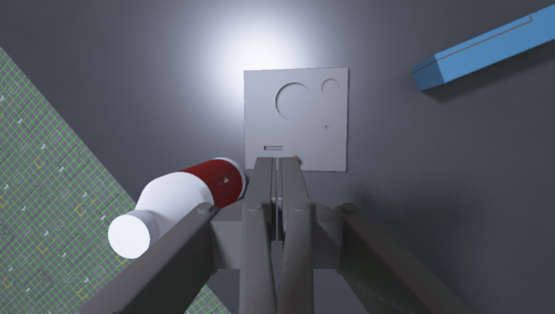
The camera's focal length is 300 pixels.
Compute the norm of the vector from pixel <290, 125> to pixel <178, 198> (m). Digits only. 0.172
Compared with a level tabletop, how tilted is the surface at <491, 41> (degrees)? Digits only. 0
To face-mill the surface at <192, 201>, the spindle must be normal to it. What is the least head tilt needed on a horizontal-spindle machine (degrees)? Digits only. 25
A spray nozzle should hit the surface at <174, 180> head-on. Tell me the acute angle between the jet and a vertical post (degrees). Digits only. 66
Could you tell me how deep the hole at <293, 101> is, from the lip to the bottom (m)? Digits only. 0.006
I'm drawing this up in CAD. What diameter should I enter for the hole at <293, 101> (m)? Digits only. 0.045
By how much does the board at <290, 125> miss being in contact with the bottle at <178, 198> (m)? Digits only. 0.006
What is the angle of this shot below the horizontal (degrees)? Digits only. 79
